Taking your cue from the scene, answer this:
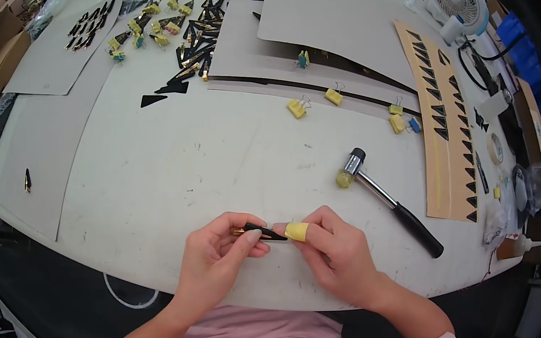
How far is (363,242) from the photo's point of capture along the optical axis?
22.4 cm

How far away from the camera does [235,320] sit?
306 mm

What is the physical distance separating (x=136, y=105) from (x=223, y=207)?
0.754ft

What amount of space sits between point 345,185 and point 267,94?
177 millimetres

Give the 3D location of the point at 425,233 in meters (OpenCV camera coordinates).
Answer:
(0.256, 0.096, 0.281)

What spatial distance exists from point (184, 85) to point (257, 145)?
0.531ft

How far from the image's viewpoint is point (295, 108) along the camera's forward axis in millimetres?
316

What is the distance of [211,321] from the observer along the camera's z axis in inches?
11.95

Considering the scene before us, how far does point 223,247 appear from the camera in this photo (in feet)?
0.81

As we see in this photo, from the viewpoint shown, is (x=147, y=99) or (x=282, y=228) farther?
(x=147, y=99)

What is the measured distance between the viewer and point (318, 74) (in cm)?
33.3

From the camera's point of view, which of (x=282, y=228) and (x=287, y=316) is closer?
(x=282, y=228)

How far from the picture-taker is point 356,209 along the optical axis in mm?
292

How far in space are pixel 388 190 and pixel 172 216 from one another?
0.32 metres

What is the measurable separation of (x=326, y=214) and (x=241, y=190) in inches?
4.53

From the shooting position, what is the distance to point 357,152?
294 mm

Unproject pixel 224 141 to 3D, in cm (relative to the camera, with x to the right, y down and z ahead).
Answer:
(-6.4, -3.9, 30.4)

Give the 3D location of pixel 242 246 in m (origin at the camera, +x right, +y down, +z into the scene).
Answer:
(-0.029, 0.083, 0.227)

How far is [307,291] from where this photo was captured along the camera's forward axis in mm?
256

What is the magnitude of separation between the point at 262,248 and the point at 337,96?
251 mm

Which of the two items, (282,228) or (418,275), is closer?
(282,228)
